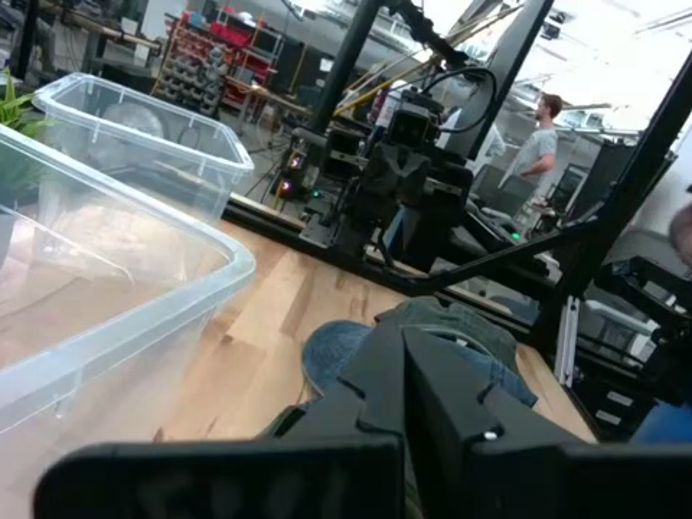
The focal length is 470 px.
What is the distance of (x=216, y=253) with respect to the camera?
0.26 meters

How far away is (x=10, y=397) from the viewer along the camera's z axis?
0.12m

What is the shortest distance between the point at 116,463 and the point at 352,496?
0.02 m

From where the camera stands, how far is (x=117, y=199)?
0.28 metres

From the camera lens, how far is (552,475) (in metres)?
0.04

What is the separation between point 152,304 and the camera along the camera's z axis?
0.574ft

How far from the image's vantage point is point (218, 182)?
1.590 ft

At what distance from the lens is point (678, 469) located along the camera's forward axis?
0.116 feet

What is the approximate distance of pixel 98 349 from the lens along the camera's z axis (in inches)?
5.62

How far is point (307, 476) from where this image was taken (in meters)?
0.04

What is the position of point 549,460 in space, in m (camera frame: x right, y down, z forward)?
(0.018, 0.017, 0.040)

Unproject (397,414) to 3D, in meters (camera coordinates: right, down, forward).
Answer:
(0.007, 0.022, 0.065)

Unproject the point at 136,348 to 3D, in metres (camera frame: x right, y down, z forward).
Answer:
(-0.070, 0.029, 0.157)
